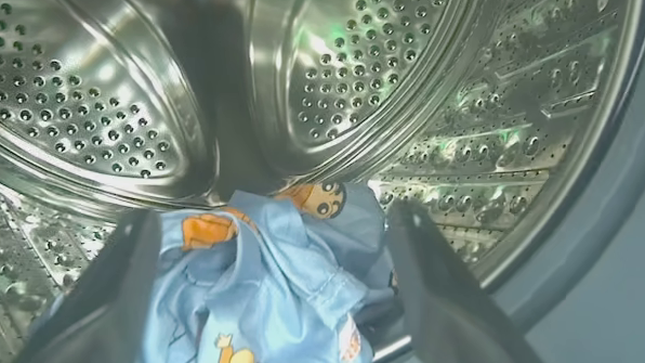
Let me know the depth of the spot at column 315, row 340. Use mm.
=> Approximately 233 mm.
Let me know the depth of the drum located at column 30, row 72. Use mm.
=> Approximately 412 mm.
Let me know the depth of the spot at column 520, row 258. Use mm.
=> Approximately 208 mm.
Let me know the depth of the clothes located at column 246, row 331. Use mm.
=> Approximately 219 mm.
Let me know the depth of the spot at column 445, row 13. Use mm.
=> Approximately 426 mm.
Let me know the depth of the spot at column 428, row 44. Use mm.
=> Approximately 444 mm.
